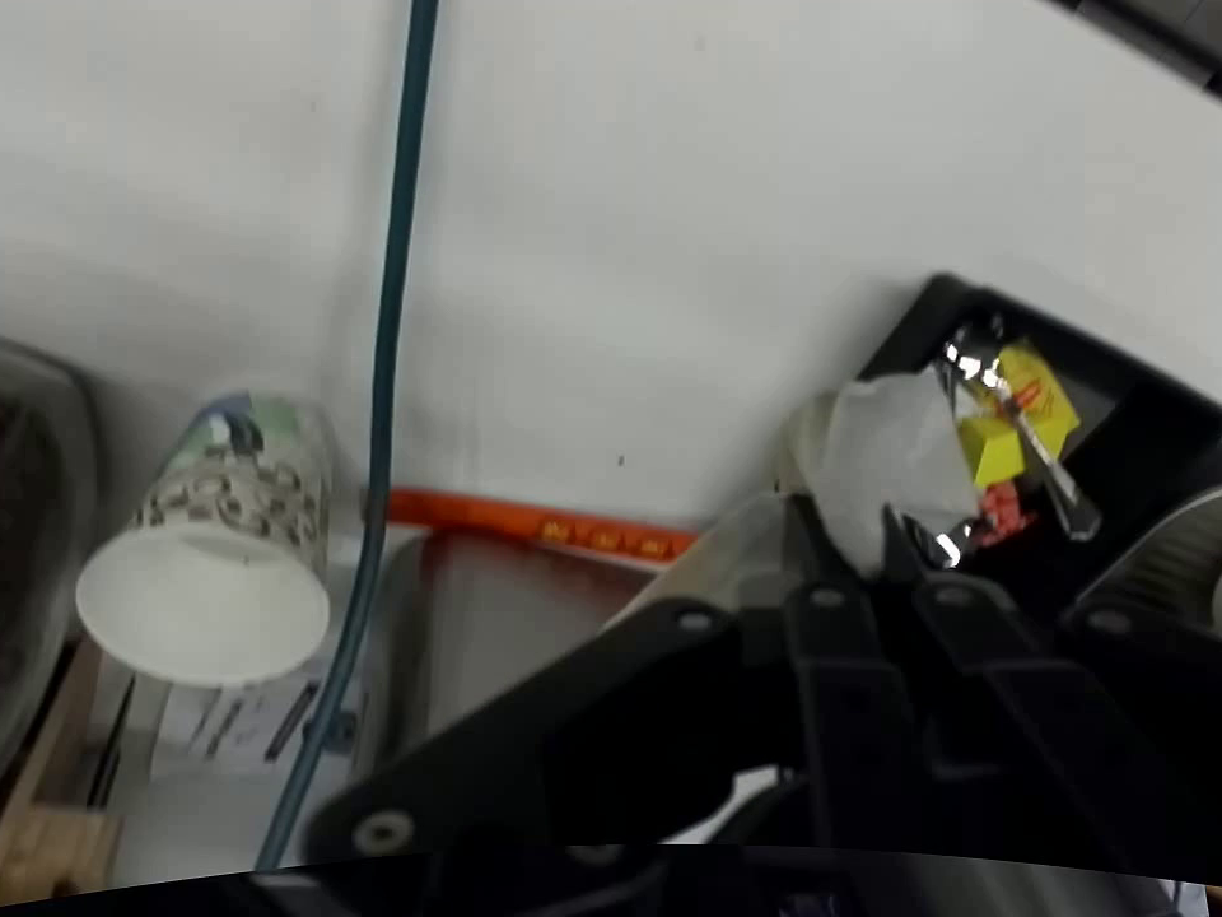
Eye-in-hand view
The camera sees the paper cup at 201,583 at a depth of 36.2 centimeters.
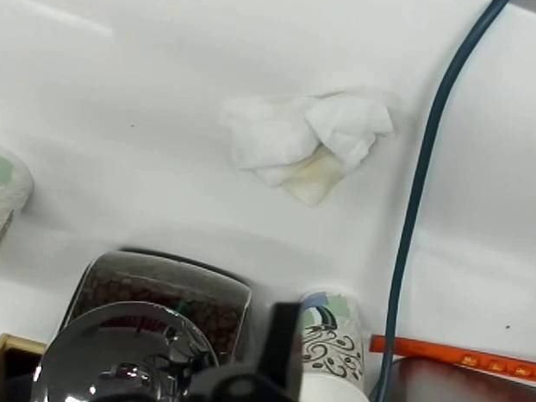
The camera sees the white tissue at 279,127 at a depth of 47.3 centimeters.
